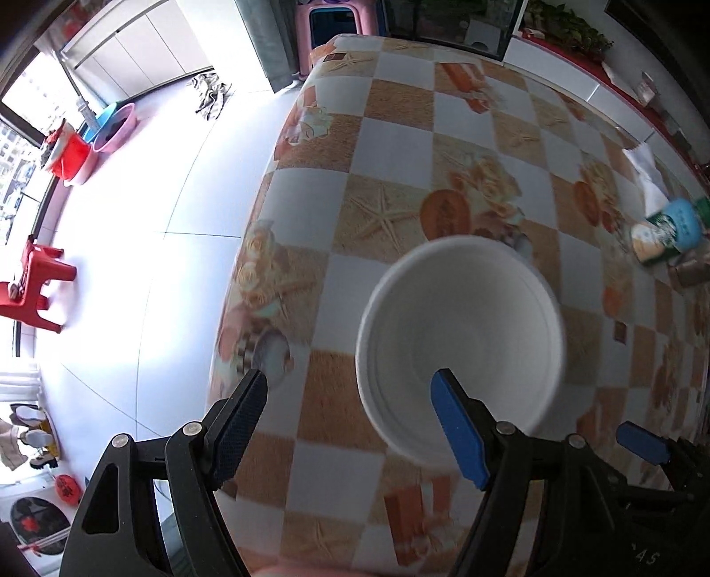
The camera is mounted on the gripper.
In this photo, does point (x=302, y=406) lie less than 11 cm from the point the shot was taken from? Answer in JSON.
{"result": false}
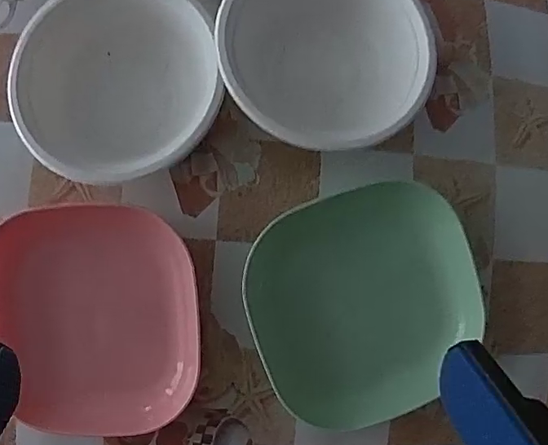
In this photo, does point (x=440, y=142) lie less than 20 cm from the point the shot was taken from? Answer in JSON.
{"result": false}
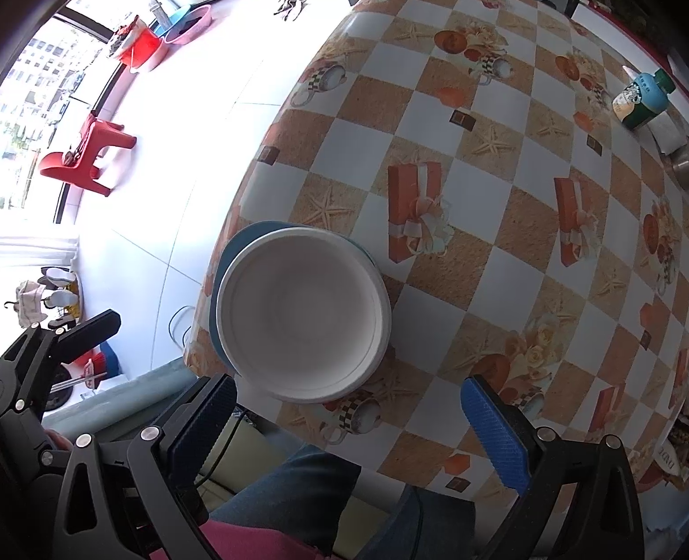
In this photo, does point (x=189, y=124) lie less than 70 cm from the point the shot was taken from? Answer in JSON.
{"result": false}
